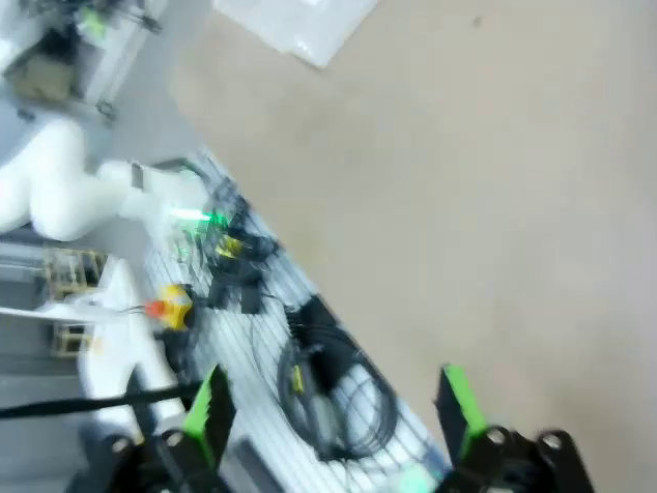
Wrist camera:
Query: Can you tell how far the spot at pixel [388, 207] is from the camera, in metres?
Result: Approximately 0.388 metres.
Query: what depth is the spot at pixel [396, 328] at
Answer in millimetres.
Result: I'd estimate 368 millimetres.
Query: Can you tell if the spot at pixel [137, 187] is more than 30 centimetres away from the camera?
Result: Yes.
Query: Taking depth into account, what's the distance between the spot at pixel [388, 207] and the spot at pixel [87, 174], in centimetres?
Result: ~54.5 centimetres
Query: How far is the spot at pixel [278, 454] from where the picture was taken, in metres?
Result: Somewhere near 0.638 metres.
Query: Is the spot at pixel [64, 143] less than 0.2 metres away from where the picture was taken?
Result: No.
